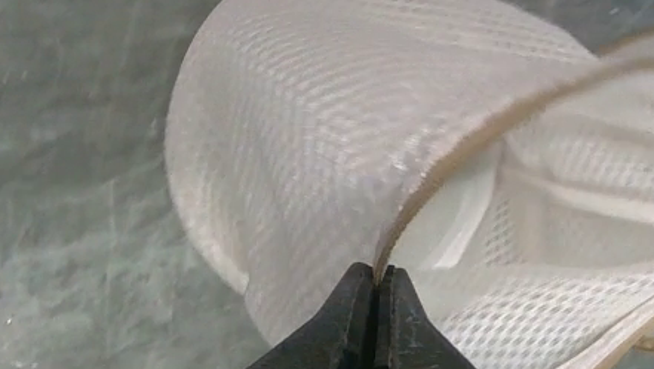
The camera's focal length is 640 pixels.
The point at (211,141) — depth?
Roughly 232 mm

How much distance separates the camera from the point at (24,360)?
Roughly 235 mm

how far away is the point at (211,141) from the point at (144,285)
Roughly 63 mm

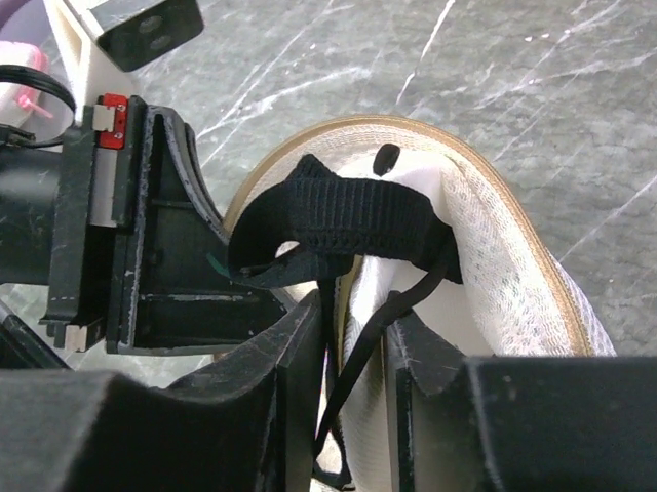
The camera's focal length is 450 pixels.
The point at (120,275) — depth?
Roughly 182 mm

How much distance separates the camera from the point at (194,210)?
Roughly 192 mm

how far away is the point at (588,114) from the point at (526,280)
Roughly 183 mm

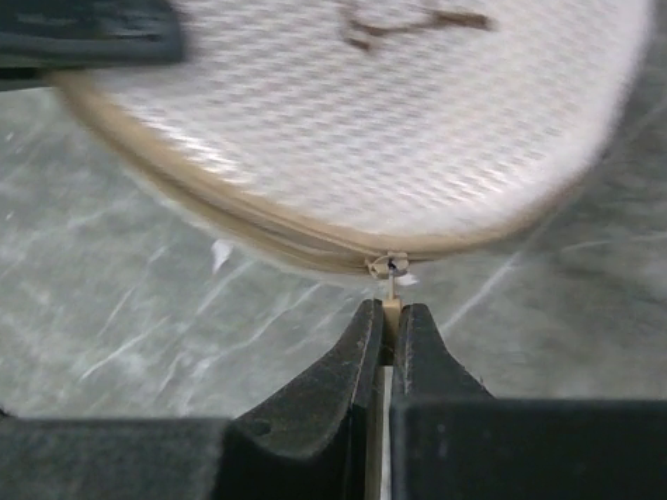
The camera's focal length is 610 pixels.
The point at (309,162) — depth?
Roughly 146 mm

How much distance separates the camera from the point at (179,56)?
Roughly 141 mm

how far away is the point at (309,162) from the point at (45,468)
Roughly 117 mm

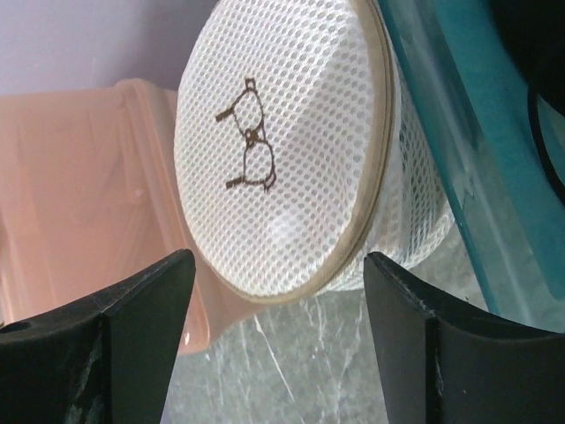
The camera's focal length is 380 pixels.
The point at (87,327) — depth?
Roughly 76 mm

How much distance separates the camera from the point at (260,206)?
Roughly 186 mm

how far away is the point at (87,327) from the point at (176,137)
Roughly 179 mm

